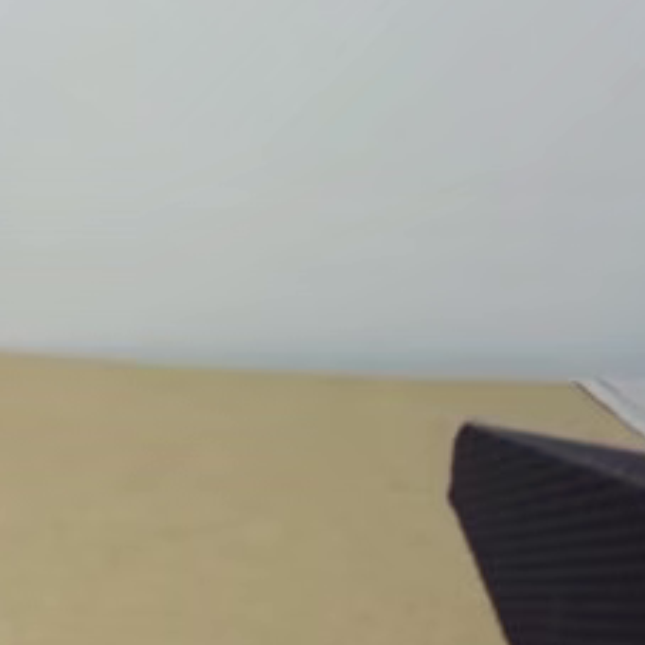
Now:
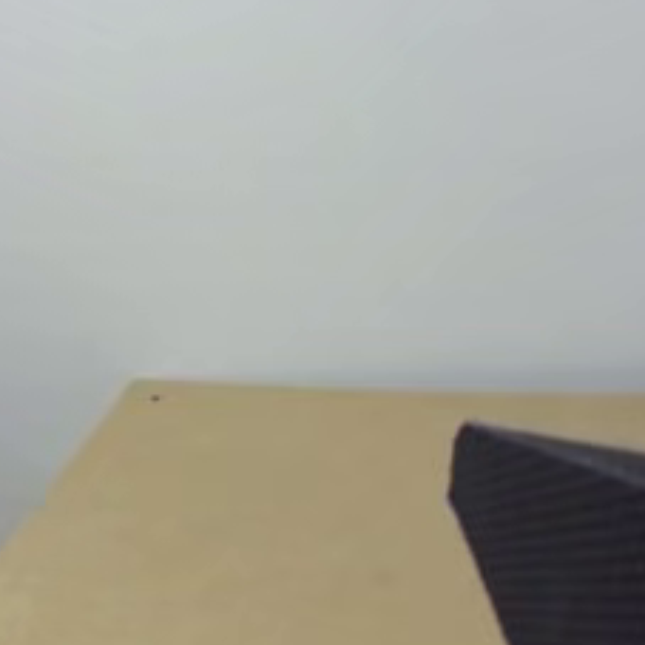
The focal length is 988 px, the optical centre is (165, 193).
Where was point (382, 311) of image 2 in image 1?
[184, 283]
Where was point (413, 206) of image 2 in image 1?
[221, 172]
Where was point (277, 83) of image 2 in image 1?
[86, 39]
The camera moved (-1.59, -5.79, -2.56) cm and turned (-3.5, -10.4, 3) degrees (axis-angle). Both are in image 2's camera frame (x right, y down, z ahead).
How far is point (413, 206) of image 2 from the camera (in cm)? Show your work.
Same point in image 1: (221, 172)
Lens distortion: small
With the camera's turn undone = (221, 172) rotated by (3.5, 10.4, -3) degrees = (402, 102)
Parallax in y = 102 - 206 = -104 px
Pixels from centre = 102 - 193 = -91 px
Depth = (focal length · move down - pixels from centre · move ahead) / parallax = (988 · (-5.79) - (-91) · (-2.56)) / (-104) = (-5720.52 - 232.96) / (-104) = -5953.48 / (-104) = 57.2 cm
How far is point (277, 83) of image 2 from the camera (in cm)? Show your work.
Same point in image 1: (86, 39)
Lens distortion: small
With the camera's turn undone = (86, 39) rotated by (3.5, 10.4, -3) degrees = (256, -24)
Parallax in y = -24 - 83 = -107 px
Pixels from centre = -24 - 193 = -217 px
Depth = (focal length · move down - pixels from centre · move ahead) / parallax = (988 · (-5.79) - (-217) · (-2.56)) / (-107) = (-5720.52 - 555.52) / (-107) = -6276.04 / (-107) = 58.7 cm
